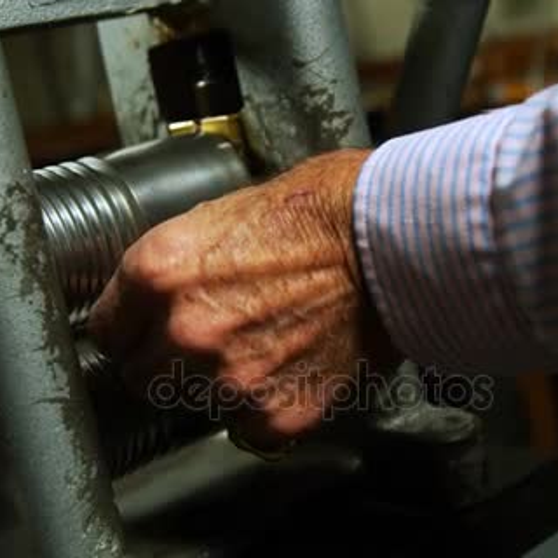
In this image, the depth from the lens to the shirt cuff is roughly 59.0 cm.
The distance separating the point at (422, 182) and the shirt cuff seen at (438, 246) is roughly 2.6 cm.
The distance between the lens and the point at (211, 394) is 63.5 cm.
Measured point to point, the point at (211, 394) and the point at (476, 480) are 12.0 cm apart.
